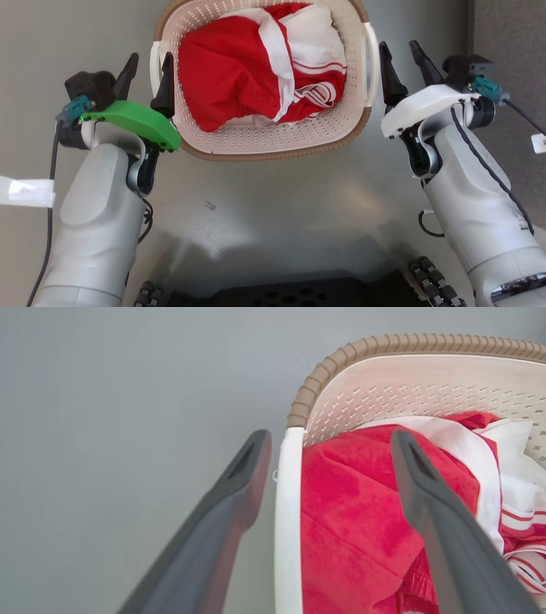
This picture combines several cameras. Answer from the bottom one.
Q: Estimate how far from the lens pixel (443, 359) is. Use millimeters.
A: About 166 mm from the camera.
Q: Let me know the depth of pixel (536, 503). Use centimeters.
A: 21.4 cm.
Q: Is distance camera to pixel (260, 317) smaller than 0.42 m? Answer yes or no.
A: yes
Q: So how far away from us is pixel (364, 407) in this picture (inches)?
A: About 7.9 in from the camera.
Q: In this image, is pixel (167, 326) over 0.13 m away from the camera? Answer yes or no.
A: yes
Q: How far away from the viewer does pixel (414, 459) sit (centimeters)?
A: It's about 8.2 cm away.
